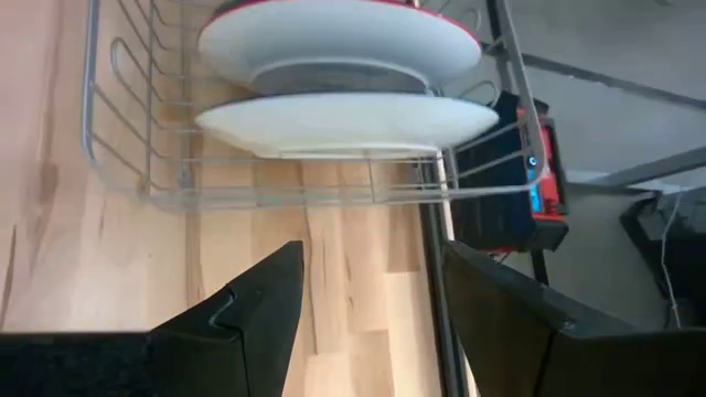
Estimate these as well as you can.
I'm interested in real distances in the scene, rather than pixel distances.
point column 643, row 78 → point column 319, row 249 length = 272.1cm
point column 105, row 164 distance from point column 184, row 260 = 10.6cm
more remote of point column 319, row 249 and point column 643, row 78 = point column 643, row 78
